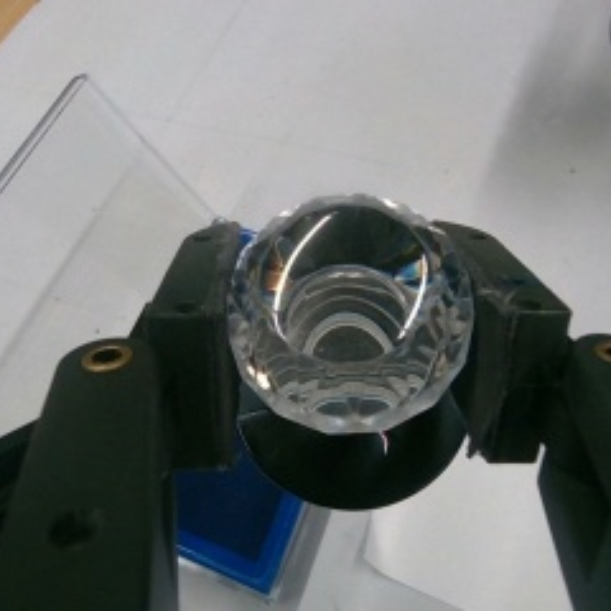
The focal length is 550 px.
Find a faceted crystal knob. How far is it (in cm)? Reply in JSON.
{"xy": [347, 301], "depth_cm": 9.8}
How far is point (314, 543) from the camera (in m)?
0.199
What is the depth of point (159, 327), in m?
0.081
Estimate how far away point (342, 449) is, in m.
0.101
